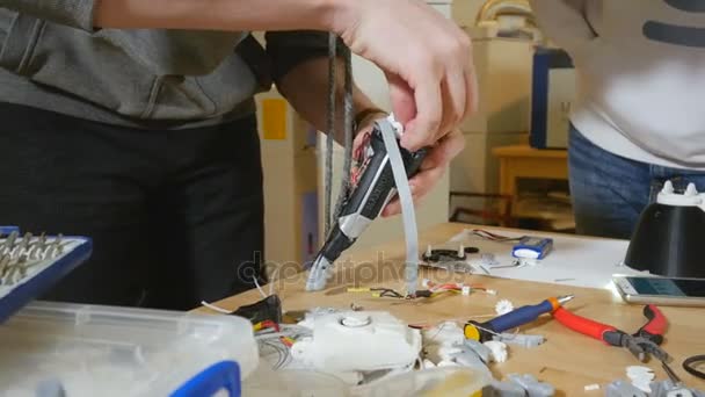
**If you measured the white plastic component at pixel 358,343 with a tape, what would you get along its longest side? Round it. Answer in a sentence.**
At its longest, the white plastic component at pixel 358,343 measures roughly 5in.

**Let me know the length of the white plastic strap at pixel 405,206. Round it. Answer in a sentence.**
The estimated length of the white plastic strap at pixel 405,206 is 7in.

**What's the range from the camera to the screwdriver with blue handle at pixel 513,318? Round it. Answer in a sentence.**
The screwdriver with blue handle at pixel 513,318 sits 41in from the camera.

